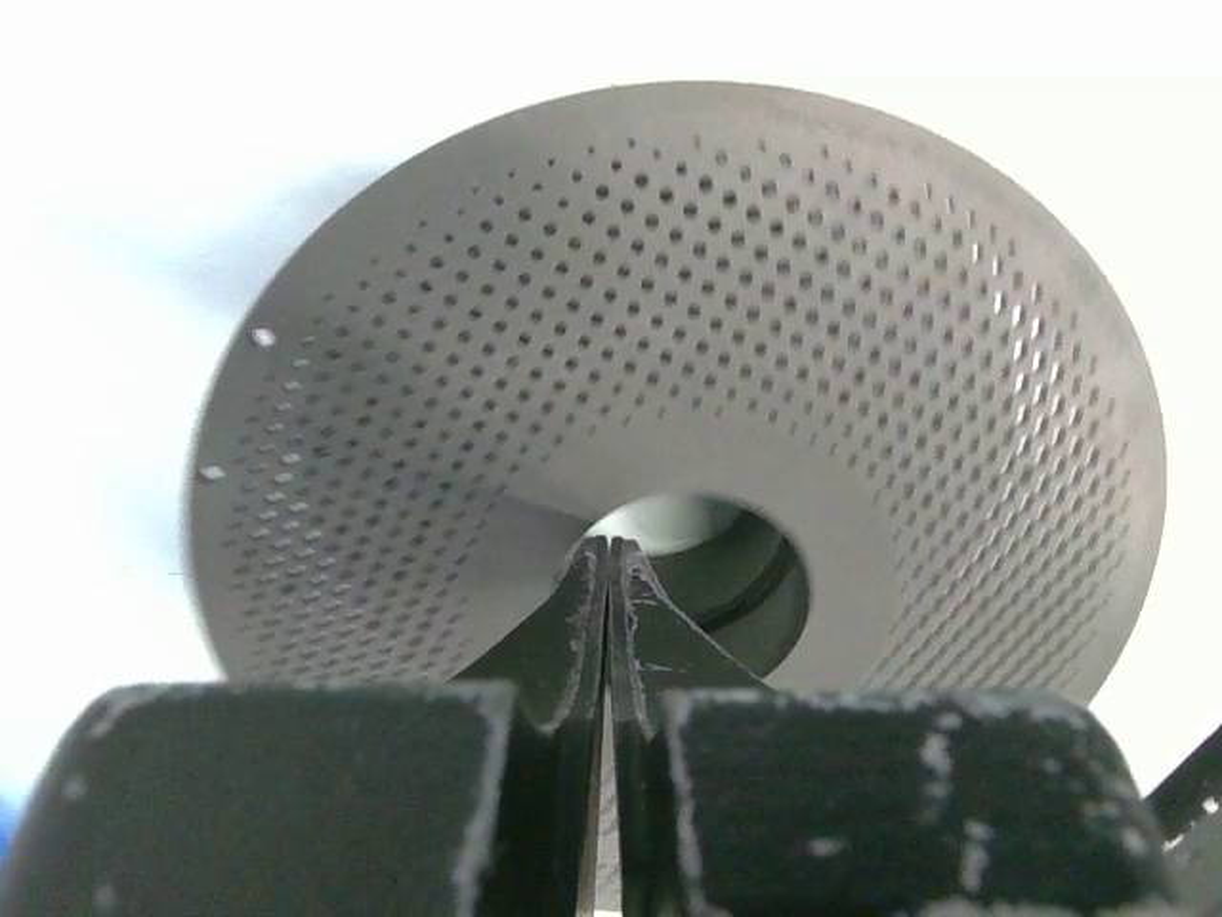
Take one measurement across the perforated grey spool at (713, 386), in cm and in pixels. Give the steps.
Actual size ≈ 17.8 cm
Opposite edges: (220, 374), (1153, 398)
Size in pixels = √((1153 − 220)² + (398 − 374)²) = 933 px
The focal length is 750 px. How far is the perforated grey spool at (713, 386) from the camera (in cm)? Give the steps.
Depth = focal length × actual size ÷ size in pixels = 750 × 17.8 ÷ 933 = 14.3 cm
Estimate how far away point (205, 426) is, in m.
0.137
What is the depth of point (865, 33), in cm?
17.0
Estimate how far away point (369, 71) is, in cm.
17.0
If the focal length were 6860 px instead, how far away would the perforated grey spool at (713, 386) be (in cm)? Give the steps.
Depth = focal length × actual size ÷ size in pixels = 6860 × 17.8 ÷ 933 = 130.9 cm
